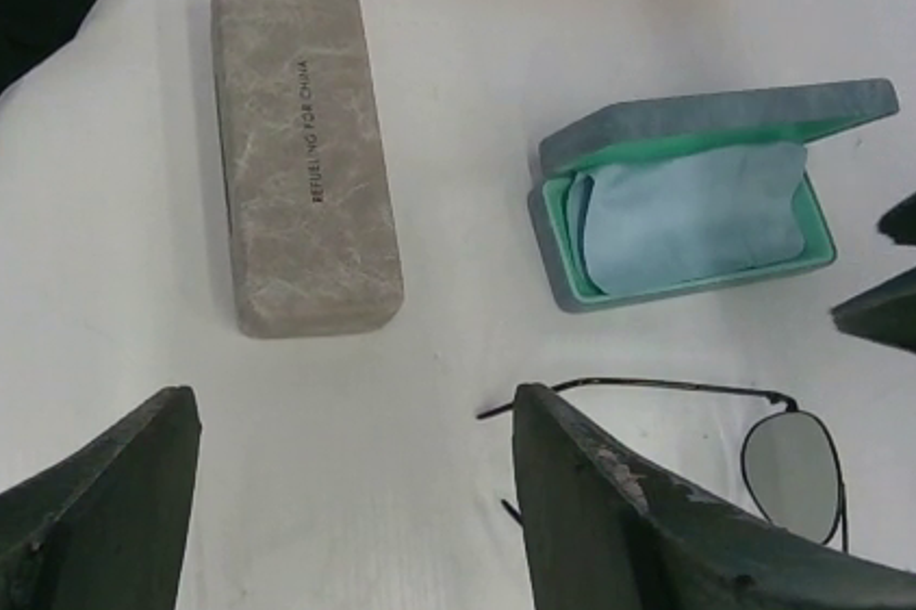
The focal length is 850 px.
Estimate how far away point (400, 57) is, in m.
0.420
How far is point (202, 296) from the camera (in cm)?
35.9
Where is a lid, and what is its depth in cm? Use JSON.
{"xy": [643, 131], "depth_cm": 34.3}
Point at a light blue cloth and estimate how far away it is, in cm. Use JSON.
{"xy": [710, 213], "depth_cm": 43.1}
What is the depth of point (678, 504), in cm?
9.1
